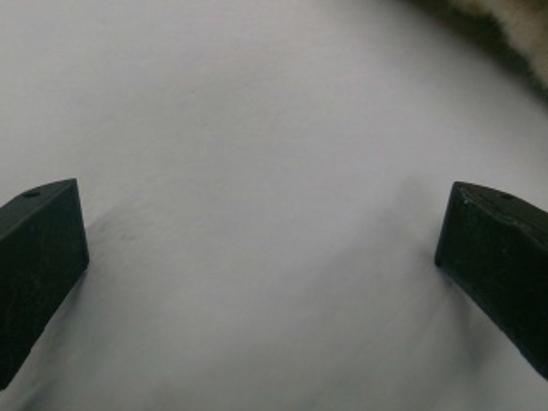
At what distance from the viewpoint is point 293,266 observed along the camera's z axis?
0.099m

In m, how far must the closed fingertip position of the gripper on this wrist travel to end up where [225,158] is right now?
0.013

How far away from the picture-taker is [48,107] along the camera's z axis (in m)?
0.111

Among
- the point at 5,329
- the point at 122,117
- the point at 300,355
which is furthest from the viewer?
the point at 122,117

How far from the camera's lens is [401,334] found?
0.095m

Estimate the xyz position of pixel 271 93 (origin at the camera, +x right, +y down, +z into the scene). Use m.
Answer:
(-0.001, -0.037, 0.123)

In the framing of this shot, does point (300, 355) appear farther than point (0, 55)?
No

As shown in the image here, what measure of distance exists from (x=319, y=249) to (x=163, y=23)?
9.7cm

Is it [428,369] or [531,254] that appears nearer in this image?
[531,254]

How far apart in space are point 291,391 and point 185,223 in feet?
0.163

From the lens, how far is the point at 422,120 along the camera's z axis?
4.93 inches

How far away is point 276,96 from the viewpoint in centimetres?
12.2

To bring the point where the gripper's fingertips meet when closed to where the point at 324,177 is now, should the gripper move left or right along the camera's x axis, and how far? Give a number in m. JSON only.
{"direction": "right", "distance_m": 0.020}

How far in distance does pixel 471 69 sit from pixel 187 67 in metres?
0.100

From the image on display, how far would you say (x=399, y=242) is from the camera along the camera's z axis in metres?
0.106

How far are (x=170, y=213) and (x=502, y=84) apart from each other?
4.77 inches

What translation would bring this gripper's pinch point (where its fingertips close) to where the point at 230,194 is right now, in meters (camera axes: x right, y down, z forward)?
(-0.007, 0.001, -0.002)

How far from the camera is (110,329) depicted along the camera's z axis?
0.087 metres

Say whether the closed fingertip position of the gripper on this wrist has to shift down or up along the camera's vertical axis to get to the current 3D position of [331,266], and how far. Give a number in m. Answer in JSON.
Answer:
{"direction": "down", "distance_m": 0.021}

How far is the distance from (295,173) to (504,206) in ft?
0.172

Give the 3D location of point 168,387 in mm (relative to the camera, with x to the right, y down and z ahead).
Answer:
(-24, 42, 84)

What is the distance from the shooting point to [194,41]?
128 millimetres

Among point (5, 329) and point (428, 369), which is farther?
point (428, 369)

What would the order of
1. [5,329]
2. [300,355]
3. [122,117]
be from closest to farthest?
[5,329] < [300,355] < [122,117]

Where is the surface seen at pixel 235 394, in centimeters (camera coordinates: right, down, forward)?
(-0.9, 4.4, 8.5)

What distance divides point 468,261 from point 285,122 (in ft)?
0.210

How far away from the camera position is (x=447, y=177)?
0.385ft
